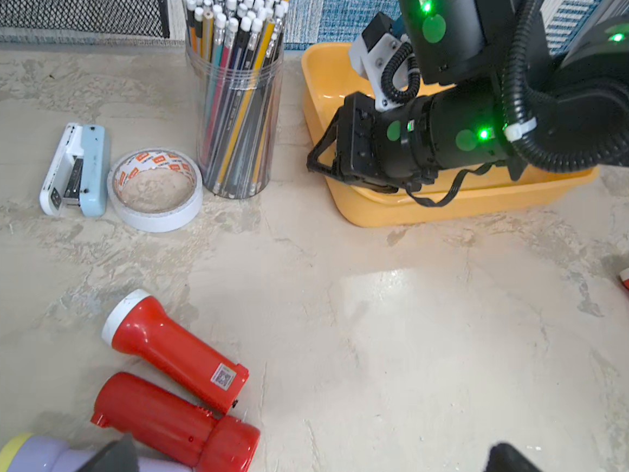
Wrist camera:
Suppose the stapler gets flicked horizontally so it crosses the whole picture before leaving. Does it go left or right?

right

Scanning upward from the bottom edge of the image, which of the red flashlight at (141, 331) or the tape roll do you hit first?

the red flashlight

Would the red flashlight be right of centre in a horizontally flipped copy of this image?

yes

